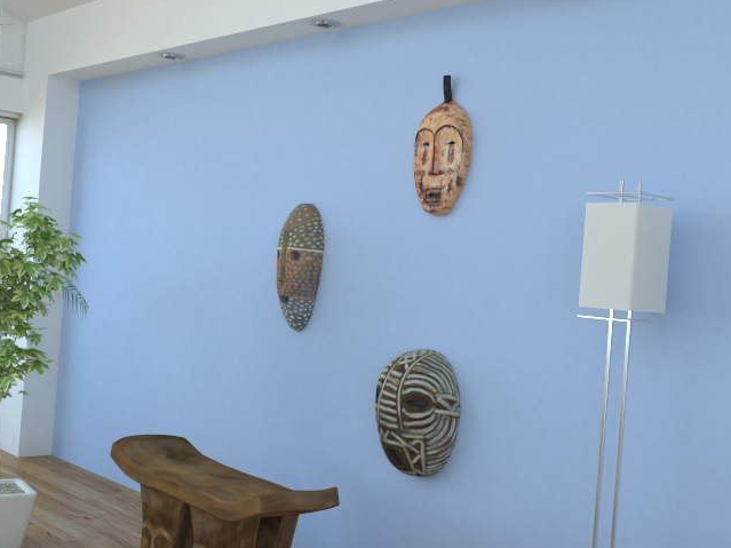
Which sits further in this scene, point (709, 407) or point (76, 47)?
point (76, 47)

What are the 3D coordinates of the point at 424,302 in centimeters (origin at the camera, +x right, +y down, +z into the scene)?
(22, 11, 374)

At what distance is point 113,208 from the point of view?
5.58m

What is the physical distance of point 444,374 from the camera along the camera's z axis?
3577 mm

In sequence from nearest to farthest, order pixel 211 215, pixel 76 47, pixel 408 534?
pixel 408 534, pixel 211 215, pixel 76 47

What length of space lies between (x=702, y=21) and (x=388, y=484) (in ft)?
6.51

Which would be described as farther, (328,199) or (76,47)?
(76,47)

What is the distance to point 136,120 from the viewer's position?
5.45 meters

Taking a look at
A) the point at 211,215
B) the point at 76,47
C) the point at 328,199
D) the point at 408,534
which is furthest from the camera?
the point at 76,47

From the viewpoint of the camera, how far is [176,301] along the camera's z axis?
504cm

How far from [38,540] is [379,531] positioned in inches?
57.0

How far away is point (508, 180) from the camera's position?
347 centimetres

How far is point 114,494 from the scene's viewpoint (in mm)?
5100

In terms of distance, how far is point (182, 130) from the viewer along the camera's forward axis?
509 cm

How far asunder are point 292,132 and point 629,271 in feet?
6.62

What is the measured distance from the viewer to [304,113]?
4349mm

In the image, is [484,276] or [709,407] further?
[484,276]

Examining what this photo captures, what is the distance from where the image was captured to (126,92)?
555cm

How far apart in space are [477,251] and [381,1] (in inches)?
39.1

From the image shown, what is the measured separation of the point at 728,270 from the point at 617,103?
0.65 meters

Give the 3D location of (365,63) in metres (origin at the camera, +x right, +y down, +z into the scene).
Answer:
(0.00, -0.84, 4.07)

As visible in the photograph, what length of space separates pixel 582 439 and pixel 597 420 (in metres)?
0.09

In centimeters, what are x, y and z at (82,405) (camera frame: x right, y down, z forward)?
(-159, 74, 572)
